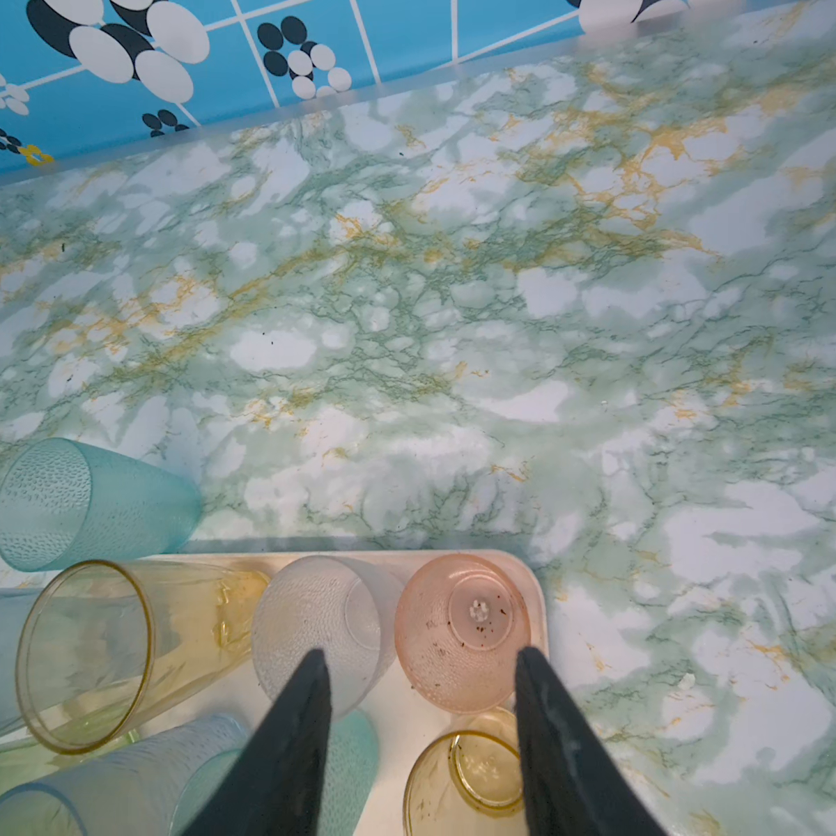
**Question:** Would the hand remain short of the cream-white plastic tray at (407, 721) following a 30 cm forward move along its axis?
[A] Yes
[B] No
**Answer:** B

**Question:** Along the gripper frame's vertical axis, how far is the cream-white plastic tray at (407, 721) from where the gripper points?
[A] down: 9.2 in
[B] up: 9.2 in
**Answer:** A

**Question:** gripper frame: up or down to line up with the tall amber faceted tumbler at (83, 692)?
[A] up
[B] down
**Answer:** B

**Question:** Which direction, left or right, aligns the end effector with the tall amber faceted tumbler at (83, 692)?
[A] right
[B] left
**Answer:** B

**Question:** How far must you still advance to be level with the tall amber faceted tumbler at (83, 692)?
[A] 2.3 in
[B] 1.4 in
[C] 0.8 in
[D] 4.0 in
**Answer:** D

